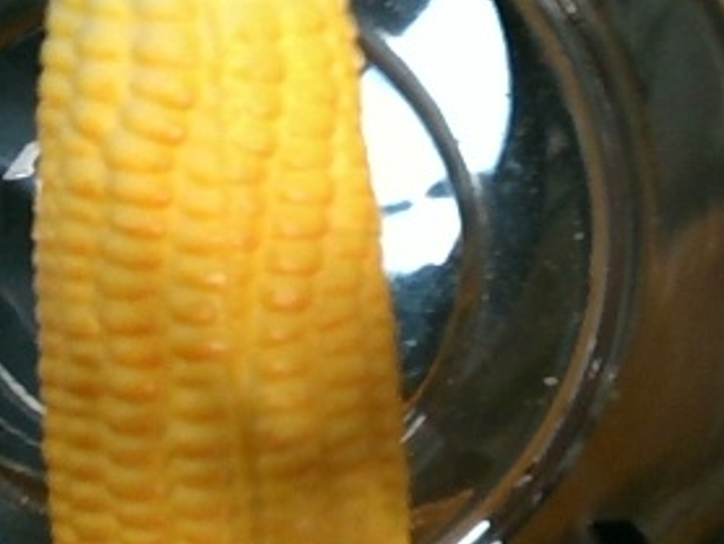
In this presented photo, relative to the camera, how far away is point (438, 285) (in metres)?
0.241

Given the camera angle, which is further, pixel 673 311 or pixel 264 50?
pixel 673 311

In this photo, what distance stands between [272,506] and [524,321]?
0.340 feet

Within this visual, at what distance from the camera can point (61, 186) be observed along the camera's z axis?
132 millimetres

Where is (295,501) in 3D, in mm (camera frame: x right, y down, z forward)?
(-9, 31, 143)

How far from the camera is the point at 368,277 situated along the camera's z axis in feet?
0.458

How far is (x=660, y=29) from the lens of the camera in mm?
163

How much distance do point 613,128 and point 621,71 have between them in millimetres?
16

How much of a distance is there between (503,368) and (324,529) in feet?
0.322

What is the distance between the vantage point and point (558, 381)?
0.740 ft

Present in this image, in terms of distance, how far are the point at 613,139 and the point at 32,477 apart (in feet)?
0.496

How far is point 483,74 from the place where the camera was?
0.700ft

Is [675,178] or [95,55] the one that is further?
[675,178]

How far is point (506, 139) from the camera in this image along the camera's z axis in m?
0.220

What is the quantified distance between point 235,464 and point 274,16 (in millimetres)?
60

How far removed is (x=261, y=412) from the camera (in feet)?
0.453

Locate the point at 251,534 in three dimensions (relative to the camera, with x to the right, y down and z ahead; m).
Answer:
(-0.015, 0.036, 0.143)

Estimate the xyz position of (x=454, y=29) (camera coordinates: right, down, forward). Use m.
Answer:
(0.019, -0.051, 0.208)

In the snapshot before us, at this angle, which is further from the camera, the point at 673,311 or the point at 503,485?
the point at 503,485

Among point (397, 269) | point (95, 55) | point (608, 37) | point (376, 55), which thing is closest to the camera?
point (95, 55)

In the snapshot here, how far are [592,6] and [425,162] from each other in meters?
0.063

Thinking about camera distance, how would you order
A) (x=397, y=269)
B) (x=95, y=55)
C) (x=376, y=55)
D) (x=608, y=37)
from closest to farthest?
(x=95, y=55)
(x=608, y=37)
(x=376, y=55)
(x=397, y=269)

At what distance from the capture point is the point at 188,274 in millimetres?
131
